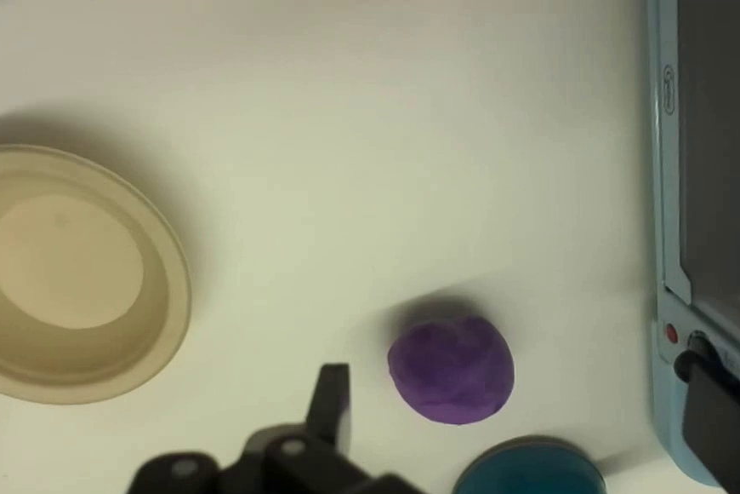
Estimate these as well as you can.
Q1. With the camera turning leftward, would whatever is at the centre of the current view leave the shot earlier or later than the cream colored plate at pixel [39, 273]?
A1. earlier

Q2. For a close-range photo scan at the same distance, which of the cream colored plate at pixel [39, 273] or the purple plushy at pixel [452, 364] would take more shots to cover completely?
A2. the cream colored plate

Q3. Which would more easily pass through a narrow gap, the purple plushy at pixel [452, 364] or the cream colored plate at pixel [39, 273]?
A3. the purple plushy

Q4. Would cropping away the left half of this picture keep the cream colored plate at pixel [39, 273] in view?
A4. no

